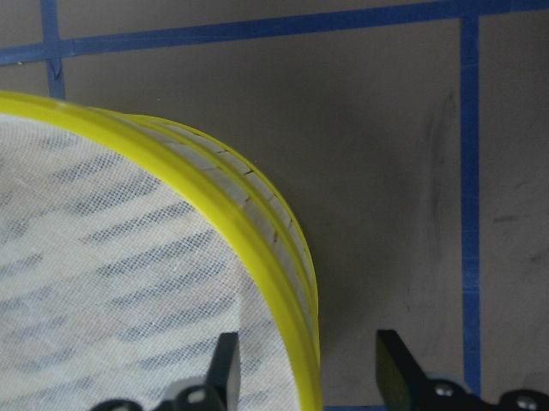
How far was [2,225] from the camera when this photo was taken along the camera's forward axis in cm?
16.1

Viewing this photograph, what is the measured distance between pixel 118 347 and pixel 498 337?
0.693 feet

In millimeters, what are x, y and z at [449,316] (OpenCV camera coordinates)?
(102, 68, 237)

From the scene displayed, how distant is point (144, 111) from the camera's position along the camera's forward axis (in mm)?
237

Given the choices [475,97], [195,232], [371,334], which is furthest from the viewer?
[371,334]

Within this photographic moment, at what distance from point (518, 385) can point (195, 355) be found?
201 millimetres

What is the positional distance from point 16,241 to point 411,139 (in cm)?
20.1

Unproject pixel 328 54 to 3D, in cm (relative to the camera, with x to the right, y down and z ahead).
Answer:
(2.7, -8.4, 22.4)

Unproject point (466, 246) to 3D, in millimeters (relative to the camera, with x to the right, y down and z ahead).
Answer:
(109, 25, 231)

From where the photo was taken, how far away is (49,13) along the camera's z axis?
9.26 inches

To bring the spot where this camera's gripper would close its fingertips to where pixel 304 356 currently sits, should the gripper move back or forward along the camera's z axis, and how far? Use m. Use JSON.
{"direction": "back", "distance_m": 0.041}

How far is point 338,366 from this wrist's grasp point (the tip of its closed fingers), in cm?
10.0

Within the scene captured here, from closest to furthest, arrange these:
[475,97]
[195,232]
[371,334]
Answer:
1. [195,232]
2. [475,97]
3. [371,334]

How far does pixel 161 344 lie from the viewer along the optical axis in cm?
16.1

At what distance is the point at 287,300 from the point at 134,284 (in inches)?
2.88

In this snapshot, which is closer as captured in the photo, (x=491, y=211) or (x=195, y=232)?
(x=195, y=232)

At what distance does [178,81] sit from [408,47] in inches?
5.22

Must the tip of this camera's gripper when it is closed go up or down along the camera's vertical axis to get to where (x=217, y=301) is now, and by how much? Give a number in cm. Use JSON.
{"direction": "up", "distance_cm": 2.1}

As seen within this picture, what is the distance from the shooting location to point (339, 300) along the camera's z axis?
9.50 inches

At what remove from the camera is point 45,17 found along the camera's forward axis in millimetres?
236

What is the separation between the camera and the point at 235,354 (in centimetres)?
14.0

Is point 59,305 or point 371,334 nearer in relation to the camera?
point 59,305

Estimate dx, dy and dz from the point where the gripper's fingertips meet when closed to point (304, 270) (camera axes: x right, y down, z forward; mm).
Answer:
(0, -31, 13)

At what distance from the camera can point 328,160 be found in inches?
9.12

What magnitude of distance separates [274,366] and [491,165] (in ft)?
0.537

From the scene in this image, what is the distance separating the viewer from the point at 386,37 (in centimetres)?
22.1

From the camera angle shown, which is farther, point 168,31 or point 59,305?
point 168,31
